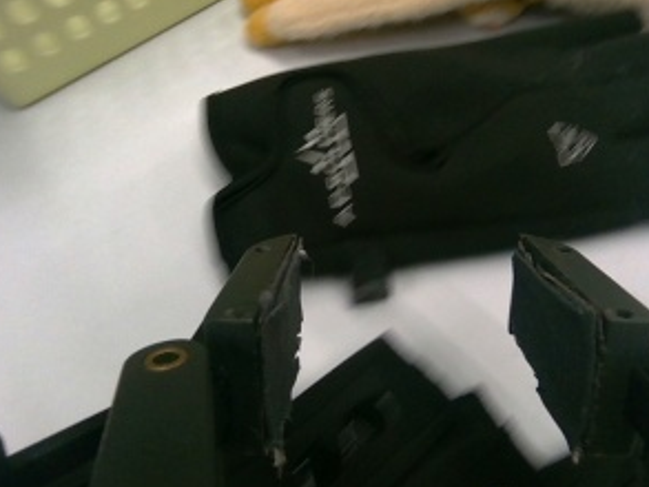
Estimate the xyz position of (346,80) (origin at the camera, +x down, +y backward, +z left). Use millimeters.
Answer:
(-58, -172, -8)

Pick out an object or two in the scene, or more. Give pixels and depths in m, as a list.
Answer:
- pale yellow-green perforated basket [40,23]: 0.214 m
- white logo [570,142]: 0.152 m

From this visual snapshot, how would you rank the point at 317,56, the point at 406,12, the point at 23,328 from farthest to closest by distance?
the point at 317,56, the point at 406,12, the point at 23,328

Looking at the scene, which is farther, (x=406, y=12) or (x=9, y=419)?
(x=406, y=12)

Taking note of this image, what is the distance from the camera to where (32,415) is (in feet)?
0.513

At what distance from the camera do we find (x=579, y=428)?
71 millimetres

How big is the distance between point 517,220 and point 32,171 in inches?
7.69

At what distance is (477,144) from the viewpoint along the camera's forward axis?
155mm

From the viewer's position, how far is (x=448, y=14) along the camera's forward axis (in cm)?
22.5

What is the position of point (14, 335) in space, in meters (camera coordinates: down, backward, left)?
(0.031, -0.172, 0.104)

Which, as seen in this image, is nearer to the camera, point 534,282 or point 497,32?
point 534,282

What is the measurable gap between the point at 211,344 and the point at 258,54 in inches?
7.52

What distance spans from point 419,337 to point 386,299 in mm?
17

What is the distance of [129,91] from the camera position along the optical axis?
0.753 feet

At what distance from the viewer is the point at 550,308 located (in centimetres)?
7.9

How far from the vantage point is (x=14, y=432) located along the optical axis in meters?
0.154

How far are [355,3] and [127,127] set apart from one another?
0.367ft

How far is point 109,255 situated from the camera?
0.601ft
